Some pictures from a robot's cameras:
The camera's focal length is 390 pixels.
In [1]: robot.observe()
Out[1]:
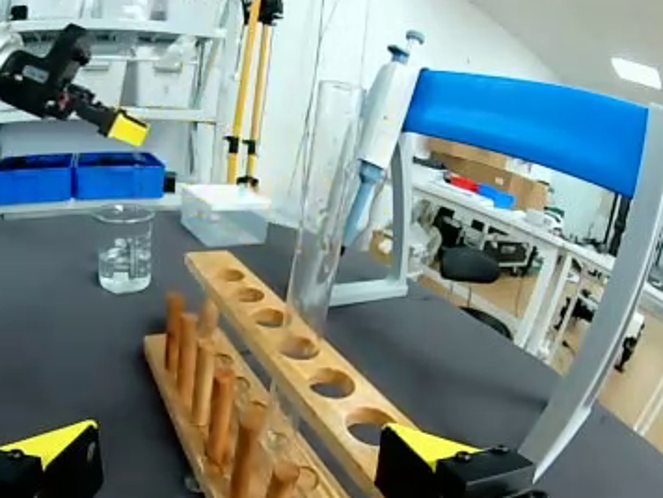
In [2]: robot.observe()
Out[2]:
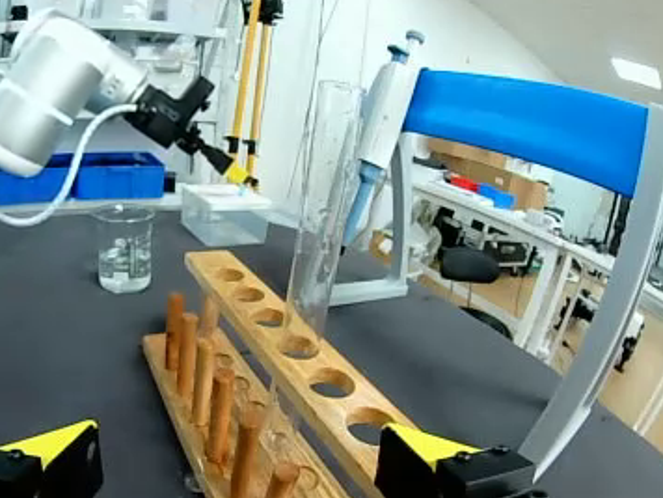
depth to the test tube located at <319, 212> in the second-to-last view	16.6 cm
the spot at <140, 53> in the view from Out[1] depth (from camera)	141.8 cm
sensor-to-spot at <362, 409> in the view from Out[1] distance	15.6 cm
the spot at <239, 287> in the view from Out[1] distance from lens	24.0 cm
